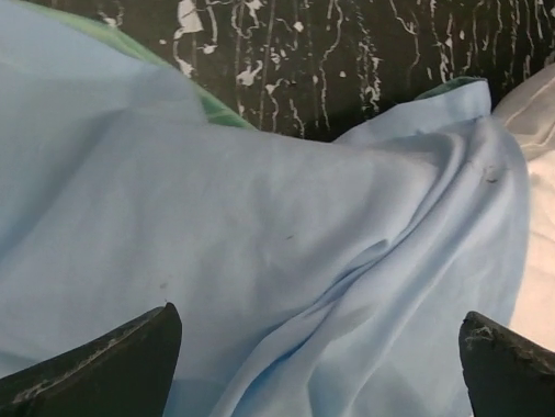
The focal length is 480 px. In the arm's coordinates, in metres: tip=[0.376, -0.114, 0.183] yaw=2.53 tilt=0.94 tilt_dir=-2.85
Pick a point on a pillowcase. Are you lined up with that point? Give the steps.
Pillowcase: pixel (228, 239)
Spot straight below the gripper: (196, 268)
Offset right in the image ≈ 0.014 m
Offset up in the image ≈ 0.012 m
Image right, in the arm's axes = (cos(yaw), sin(yaw)) = (cos(2.53), sin(2.53)) = (-0.819, 0.574)
Image up, in the arm's axes = (-sin(yaw), cos(yaw)) = (-0.574, -0.819)
Move = offset right × image right + offset up × image up = 0.014 × (-0.819, 0.574) + 0.012 × (-0.574, -0.819) = (-0.018, -0.002) m
Target = tip + move = (0.376, -0.114) + (-0.018, -0.002) = (0.358, -0.116) m
Distance to move = √((-0.018)² + (-0.002)²) = 0.018 m
Lined up (within 0.02 m)? 0.018 < 0.02, so yes
